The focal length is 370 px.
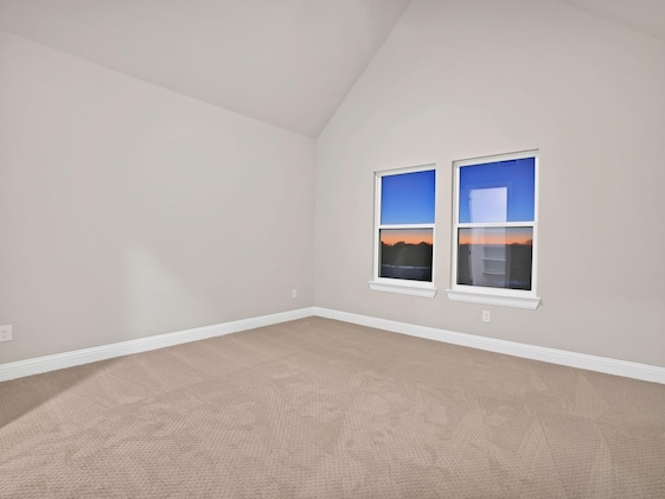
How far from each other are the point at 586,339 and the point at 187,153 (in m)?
4.21

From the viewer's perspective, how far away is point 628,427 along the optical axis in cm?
227

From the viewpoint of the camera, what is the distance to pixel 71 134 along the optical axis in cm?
302

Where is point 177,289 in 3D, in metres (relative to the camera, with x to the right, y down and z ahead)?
(-1.63, 0.42, 3.78)

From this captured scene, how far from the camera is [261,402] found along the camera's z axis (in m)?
2.49

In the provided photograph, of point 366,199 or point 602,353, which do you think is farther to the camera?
point 366,199

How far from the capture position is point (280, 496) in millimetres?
1583

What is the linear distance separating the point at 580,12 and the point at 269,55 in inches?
114

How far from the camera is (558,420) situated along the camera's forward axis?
2336mm

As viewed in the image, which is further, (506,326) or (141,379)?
(506,326)

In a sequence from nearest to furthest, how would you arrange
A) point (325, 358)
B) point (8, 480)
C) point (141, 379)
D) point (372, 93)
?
point (8, 480)
point (141, 379)
point (325, 358)
point (372, 93)

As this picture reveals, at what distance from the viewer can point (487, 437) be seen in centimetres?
209

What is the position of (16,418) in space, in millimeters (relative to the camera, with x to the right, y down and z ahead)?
(-1917, 1027, 2159)

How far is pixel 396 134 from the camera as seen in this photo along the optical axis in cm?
449

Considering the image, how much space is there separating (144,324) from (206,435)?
191 cm

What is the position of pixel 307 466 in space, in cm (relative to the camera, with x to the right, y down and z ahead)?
(-12, 107, 179)

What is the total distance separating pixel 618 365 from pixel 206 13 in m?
4.66

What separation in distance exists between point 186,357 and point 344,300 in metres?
2.26

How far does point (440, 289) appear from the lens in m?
4.15

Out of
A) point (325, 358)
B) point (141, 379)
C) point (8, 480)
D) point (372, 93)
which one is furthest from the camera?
point (372, 93)

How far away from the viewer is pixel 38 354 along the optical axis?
2.89m

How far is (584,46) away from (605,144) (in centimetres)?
88
